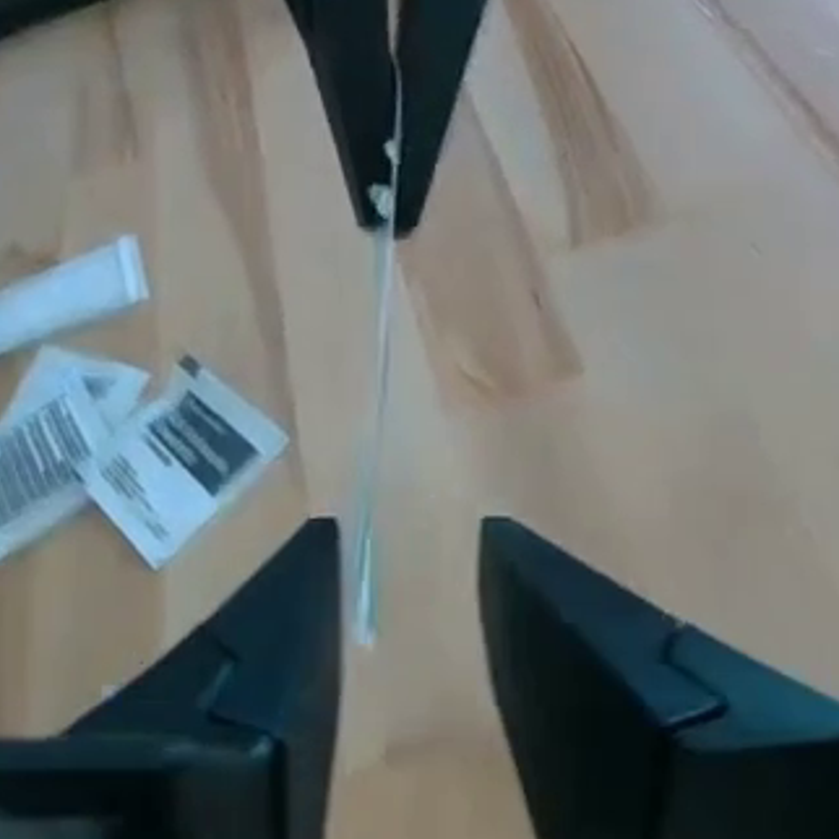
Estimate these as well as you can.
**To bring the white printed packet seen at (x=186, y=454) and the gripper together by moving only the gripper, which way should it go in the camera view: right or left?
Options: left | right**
left

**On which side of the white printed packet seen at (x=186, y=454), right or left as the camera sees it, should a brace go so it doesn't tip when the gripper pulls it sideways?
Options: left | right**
right

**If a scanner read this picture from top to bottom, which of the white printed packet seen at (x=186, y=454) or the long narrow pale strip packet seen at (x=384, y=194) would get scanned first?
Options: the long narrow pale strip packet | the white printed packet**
the long narrow pale strip packet

